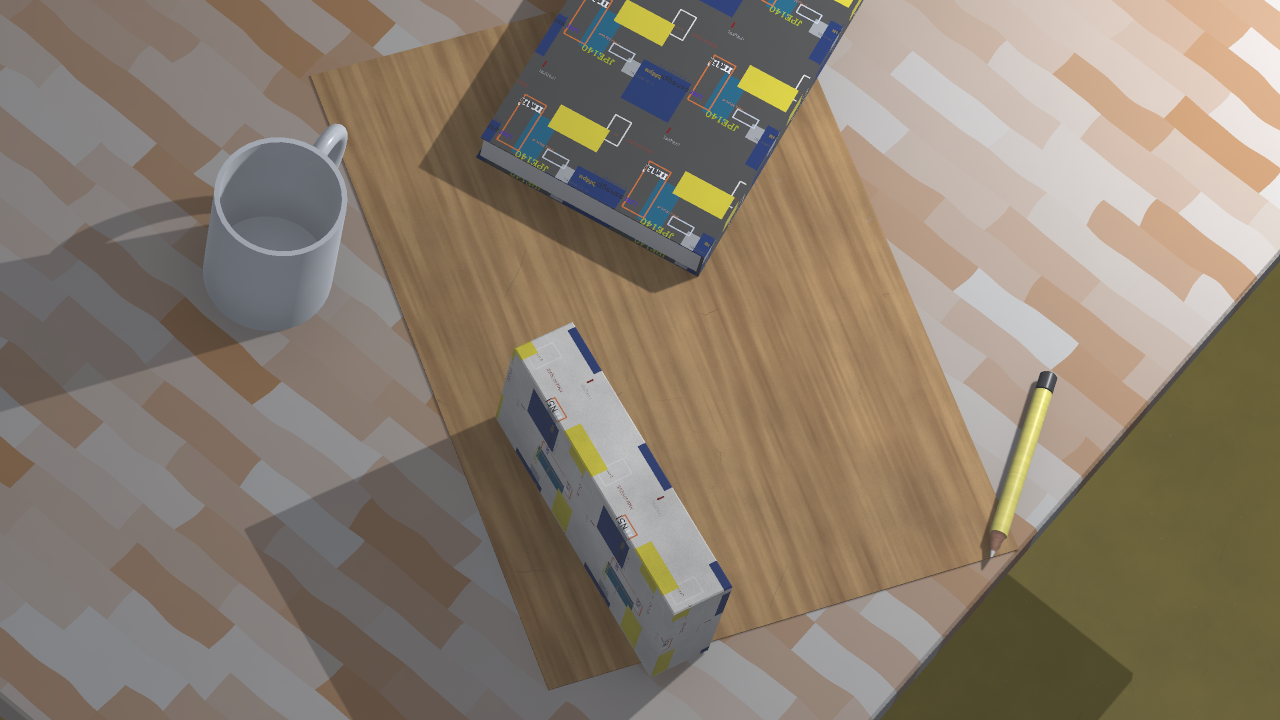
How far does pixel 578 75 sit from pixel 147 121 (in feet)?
0.810

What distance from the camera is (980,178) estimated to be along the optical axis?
122.14 inches

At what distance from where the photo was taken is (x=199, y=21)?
3076 millimetres

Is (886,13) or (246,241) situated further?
(886,13)

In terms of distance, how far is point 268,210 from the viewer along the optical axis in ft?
9.898

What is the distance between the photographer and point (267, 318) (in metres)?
2.983

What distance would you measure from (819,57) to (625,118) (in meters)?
0.123

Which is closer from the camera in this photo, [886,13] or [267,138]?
[267,138]

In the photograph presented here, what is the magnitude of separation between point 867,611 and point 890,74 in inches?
13.42

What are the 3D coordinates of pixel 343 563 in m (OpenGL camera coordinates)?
(-0.163, -0.112, -2.943)

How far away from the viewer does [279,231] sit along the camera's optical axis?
3.020m

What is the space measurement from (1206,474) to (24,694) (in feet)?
4.296

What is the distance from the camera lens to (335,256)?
2965 mm

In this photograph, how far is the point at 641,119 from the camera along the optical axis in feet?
10.035

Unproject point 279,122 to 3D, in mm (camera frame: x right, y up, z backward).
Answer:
(-205, 135, -3055)

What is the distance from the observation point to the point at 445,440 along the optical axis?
2.983 meters
